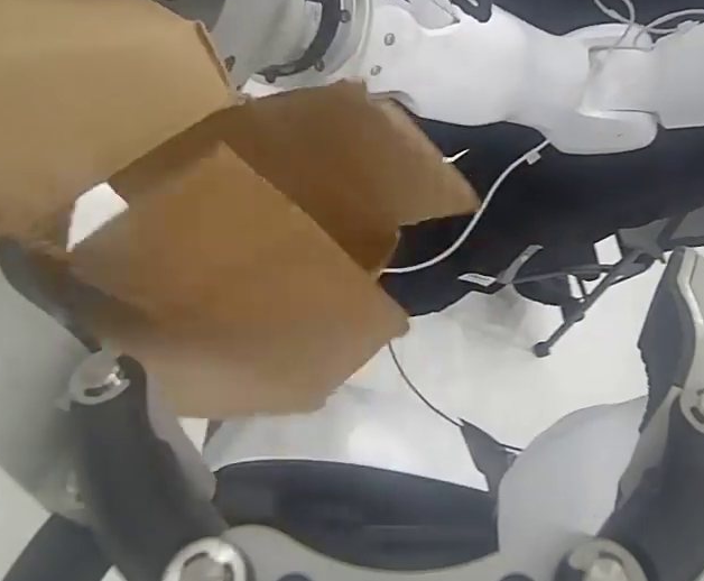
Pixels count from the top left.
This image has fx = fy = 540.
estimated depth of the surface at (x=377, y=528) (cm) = 84
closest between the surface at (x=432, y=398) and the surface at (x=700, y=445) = surface at (x=700, y=445)
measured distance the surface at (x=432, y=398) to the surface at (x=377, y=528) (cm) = 74
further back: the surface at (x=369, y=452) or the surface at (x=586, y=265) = surface at (x=586, y=265)
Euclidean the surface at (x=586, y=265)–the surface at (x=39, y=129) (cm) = 167
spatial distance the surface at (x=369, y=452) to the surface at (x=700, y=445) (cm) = 85
